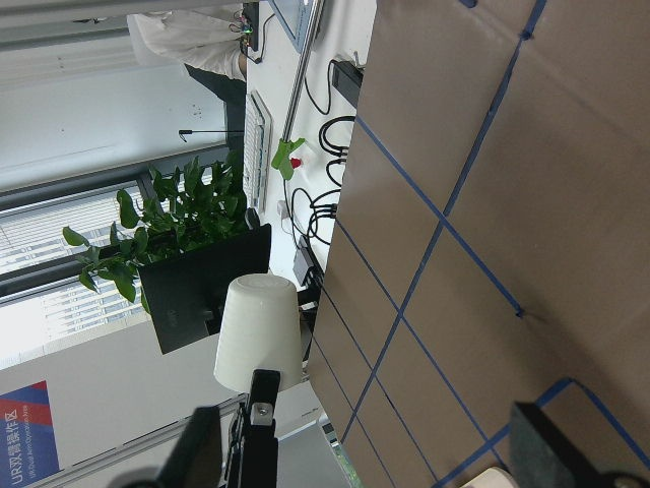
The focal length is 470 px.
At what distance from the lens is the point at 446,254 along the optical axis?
2.128 ft

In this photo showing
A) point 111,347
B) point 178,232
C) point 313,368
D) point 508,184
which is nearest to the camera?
point 508,184

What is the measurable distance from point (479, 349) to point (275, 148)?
2.919ft

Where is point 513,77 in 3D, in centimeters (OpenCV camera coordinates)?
(18.3, -16.4, 46.5)

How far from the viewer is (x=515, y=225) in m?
0.519

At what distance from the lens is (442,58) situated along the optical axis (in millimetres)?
545

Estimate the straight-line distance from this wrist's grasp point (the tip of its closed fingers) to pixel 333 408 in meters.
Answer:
1.232

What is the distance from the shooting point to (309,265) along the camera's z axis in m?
1.310

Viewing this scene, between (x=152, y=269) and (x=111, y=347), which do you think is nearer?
(x=152, y=269)

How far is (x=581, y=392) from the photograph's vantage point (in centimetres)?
50.5

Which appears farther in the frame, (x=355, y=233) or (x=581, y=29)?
(x=355, y=233)

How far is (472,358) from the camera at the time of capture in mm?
663

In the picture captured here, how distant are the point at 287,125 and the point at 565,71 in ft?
2.260

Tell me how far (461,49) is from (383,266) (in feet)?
1.314

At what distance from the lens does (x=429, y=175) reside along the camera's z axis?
63.2 centimetres

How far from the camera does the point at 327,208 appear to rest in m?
1.037

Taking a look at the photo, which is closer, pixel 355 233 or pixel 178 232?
pixel 355 233

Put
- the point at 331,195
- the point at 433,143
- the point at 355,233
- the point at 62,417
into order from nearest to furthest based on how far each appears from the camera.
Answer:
the point at 433,143 → the point at 355,233 → the point at 331,195 → the point at 62,417

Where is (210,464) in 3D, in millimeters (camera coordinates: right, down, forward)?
(-33, 63, 134)

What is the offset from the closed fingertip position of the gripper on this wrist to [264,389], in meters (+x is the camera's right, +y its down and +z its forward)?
(-0.063, 0.063, 0.230)

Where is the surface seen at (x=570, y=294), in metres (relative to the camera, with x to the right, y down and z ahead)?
(0.247, 0.051, 0.480)

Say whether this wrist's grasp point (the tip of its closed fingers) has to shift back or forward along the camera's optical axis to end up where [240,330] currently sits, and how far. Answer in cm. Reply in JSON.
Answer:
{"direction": "forward", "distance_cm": 24.0}

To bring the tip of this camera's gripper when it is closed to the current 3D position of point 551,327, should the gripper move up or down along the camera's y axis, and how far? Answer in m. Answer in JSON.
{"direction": "down", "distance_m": 0.034}

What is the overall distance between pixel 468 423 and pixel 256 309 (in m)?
0.481

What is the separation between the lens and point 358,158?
788mm

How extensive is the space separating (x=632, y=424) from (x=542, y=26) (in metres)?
0.387

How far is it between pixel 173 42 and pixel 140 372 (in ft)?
5.776
